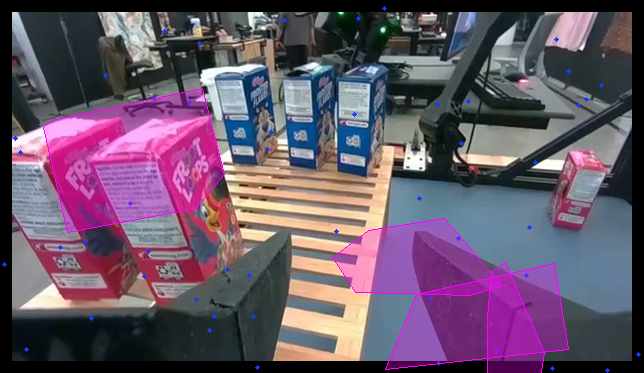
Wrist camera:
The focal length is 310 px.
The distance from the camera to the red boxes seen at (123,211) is 7.0 inches.
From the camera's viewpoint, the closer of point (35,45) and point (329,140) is point (329,140).
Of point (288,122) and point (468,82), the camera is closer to point (288,122).
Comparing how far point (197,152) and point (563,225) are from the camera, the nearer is point (197,152).
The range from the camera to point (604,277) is 18.1 inches.
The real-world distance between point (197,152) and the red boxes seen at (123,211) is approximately 2.2 inches.
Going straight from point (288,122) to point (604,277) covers 20.1 inches.
